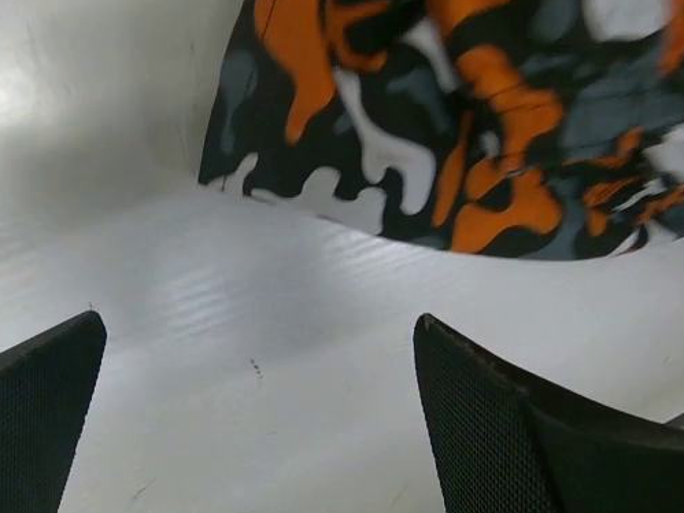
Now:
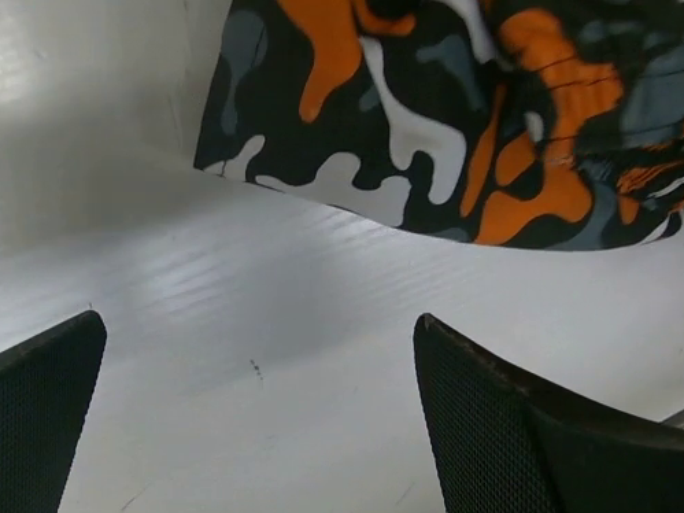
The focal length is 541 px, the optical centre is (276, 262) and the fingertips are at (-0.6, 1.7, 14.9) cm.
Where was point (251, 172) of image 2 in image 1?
[247, 186]
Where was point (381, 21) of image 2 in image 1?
[358, 57]
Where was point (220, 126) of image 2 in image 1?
[219, 147]
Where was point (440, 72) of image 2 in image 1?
[408, 100]
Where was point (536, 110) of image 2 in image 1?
[493, 131]
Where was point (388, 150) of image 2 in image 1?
[361, 165]
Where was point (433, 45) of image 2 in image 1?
[402, 78]
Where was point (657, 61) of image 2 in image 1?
[589, 88]
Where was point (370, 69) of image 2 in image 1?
[343, 97]
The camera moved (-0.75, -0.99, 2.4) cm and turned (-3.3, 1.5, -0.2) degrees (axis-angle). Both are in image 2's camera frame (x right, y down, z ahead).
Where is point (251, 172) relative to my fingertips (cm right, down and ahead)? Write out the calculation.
In image 1: (247, 186)
Lens distortion: small
With the camera's turn undone = (247, 186) rotated by (3.3, -1.5, 0.2) degrees = (233, 154)
Shift in x = 233 − 251 = -18 px
Pixels from centre = 233 − 276 = -43 px
Depth = (focal length × move right − pixels from centre × move ahead) ÷ shift = (541 × (-0.75) − (-43) × 2.4) ÷ (-18) = (-405.75 − (-103.2)) ÷ (-18) = -302.55 ÷ (-18) = 16.8 cm
Right of the camera = (x − centre x) × depth ÷ focal length = (251 − 276) × 16.8 ÷ 541 = -0.8 cm
Down from the camera = (y − centre y) × depth ÷ focal length = (172 − 262) × 16.8 ÷ 541 = -2.8 cm
From the fingertips = (right, down, depth) − fingertips = (-0.8, -2.8, 16.8) − (-0.6, 1.7, 14.9) = (-0.2, -4.5, 1.9) cm
Between the fingers? no
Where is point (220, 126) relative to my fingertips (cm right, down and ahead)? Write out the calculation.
In image 1: (219, 147)
Lens distortion: small
With the camera's turn undone = (219, 147) rotated by (3.3, -1.5, 0.2) degrees = (204, 113)
Shift in x = 204 − 220 = -16 px
Pixels from centre = 204 − 276 = -72 px
Depth = (focal length × move right − pixels from centre × move ahead) ÷ shift = (541 × (-0.75) − (-72) × 2.4) ÷ (-16) = (-405.75 − (-172.8)) ÷ (-16) = -232.95 ÷ (-16) = 14.6 cm
Right of the camera = (x − centre x) × depth ÷ focal length = (220 − 276) × 14.6 ÷ 541 = -1.5 cm
Down from the camera = (y − centre y) × depth ÷ focal length = (126 − 262) × 14.6 ÷ 541 = -3.7 cm
From the fingertips = (right, down, depth) − fingertips = (-1.5, -3.7, 14.6) − (-0.6, 1.7, 14.9) = (-0.9, -5.4, -0.3) cm
Between the fingers? no
